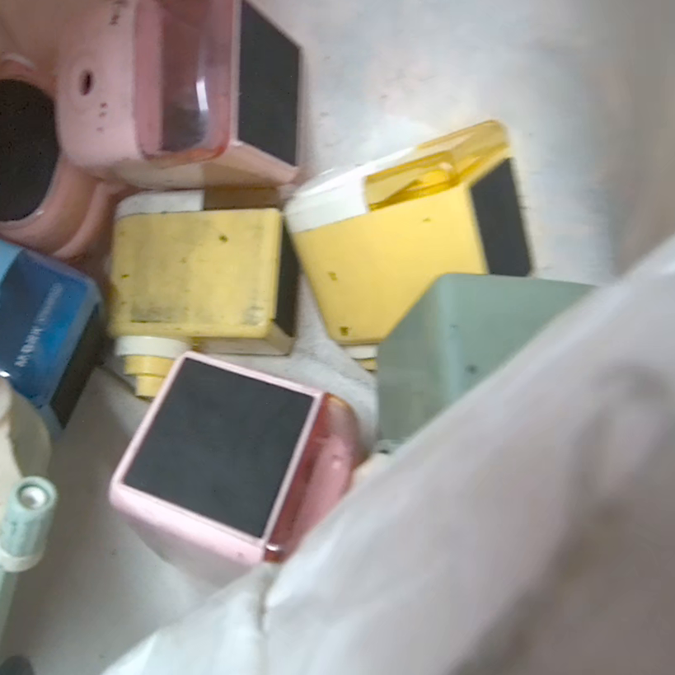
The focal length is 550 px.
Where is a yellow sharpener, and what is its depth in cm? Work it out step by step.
Pixel: (416, 215)
Edges: (311, 287), (520, 204)
Size in pixels = √((520 − 311)² + (287 − 204)²) = 225 px
True size ≈ 7.5 cm
Depth = focal length × true size ÷ size in pixels = 550 × 7.5 ÷ 225 = 18.3 cm
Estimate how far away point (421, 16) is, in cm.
18.0
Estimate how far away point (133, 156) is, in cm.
18.4
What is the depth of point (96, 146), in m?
0.189
